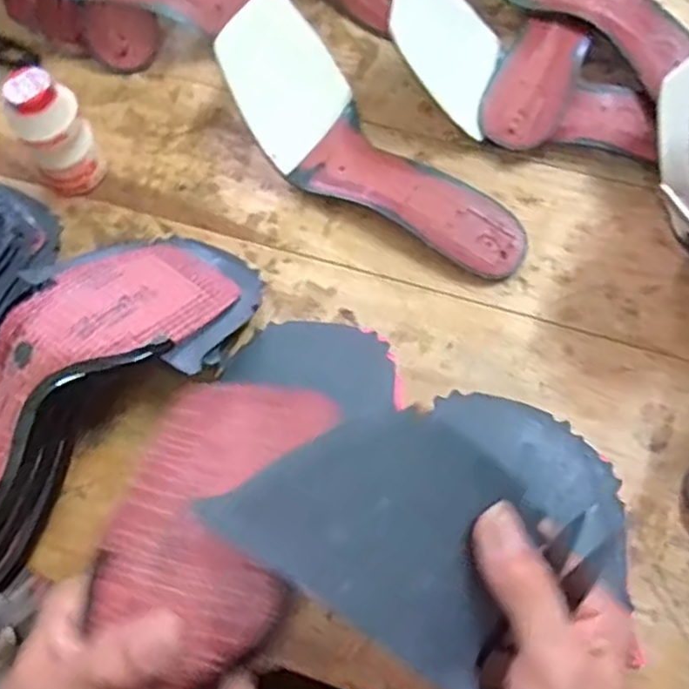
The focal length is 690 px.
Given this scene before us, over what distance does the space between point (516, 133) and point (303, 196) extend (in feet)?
0.510

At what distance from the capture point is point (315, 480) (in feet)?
0.865

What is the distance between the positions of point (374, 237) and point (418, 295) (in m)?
0.051

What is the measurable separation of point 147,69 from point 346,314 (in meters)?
0.259

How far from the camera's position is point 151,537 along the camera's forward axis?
273 millimetres

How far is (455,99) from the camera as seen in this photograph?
1.580 ft

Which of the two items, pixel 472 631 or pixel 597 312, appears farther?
pixel 597 312

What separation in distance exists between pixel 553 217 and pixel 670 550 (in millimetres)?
221

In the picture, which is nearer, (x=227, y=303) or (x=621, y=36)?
(x=227, y=303)

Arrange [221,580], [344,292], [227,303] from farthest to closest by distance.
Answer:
1. [344,292]
2. [227,303]
3. [221,580]

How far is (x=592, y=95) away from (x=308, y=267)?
234 mm

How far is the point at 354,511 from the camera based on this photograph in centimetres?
26.7

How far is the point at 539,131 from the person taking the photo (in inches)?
19.11

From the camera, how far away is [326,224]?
1.539ft

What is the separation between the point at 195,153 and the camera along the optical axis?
496mm

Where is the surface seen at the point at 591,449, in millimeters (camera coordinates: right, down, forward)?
(139, 59, 392)

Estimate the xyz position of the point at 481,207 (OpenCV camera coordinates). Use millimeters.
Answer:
(91, -91, 462)

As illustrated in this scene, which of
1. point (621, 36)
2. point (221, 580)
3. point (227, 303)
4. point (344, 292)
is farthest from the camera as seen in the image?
point (621, 36)

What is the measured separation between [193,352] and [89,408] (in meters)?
0.067

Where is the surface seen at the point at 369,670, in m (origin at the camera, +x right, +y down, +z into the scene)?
(0.013, 0.171, 0.363)

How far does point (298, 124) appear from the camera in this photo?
0.475 meters

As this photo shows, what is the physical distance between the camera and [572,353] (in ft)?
1.411

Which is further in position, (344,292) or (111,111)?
(111,111)
